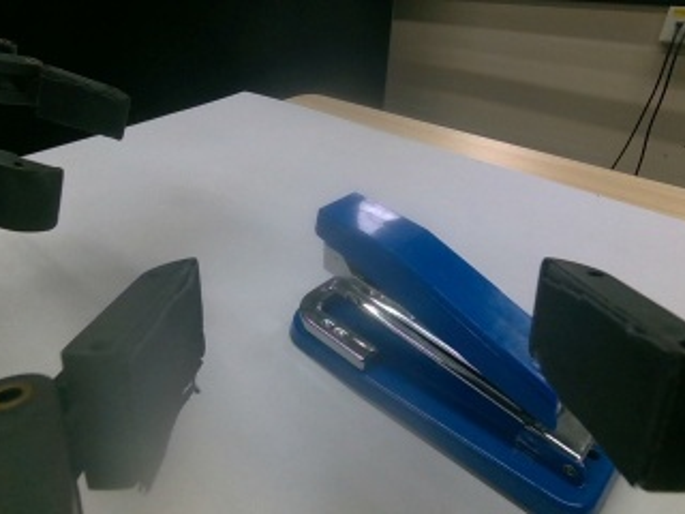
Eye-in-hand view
**Question:** Tell me: the spot at x=183, y=28 or the spot at x=9, y=86, which is nearer the camera?
**Answer:** Of the spot at x=183, y=28 and the spot at x=9, y=86, nearest the camera position is the spot at x=9, y=86.

**Question:** Tell me: the spot at x=324, y=232 or the spot at x=420, y=168, which is nearer the camera?
**Answer:** Of the spot at x=324, y=232 and the spot at x=420, y=168, nearest the camera position is the spot at x=324, y=232.

**Question:** Tell me: the spot at x=140, y=52 or the spot at x=292, y=401, which is nearer the camera?
**Answer:** Of the spot at x=140, y=52 and the spot at x=292, y=401, nearest the camera position is the spot at x=292, y=401.

**Question:** Please determine how far apart the spot at x=324, y=232 and the spot at x=9, y=86 are.
**Answer:** In the real scene, the spot at x=324, y=232 and the spot at x=9, y=86 are separated by 0.152 meters, point to point.

**Question:** At what distance from the camera does the spot at x=388, y=148 appear?
**Answer:** Judging by eye, the spot at x=388, y=148 is 0.391 meters from the camera.

